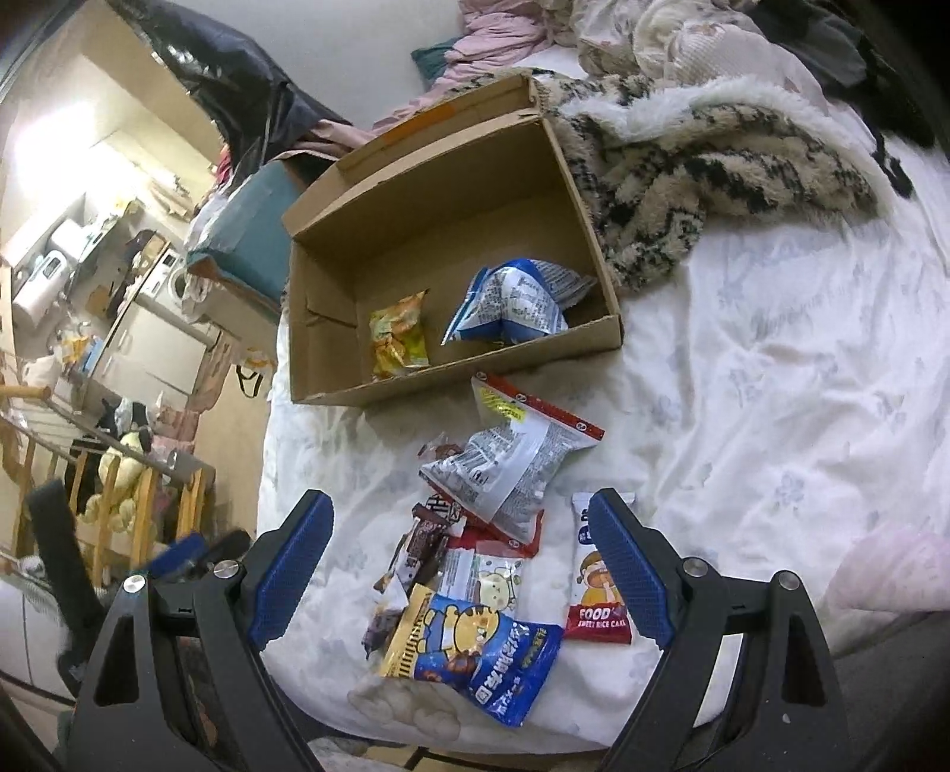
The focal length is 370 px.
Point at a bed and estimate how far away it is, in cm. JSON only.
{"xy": [772, 369], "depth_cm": 19.4}
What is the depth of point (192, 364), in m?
2.245
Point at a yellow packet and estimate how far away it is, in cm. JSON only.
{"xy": [399, 341], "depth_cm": 33.7}
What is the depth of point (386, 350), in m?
0.329
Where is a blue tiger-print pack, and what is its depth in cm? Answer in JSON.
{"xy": [475, 660], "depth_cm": 17.9}
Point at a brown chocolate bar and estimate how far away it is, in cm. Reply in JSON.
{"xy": [425, 544], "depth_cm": 26.1}
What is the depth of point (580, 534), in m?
0.219
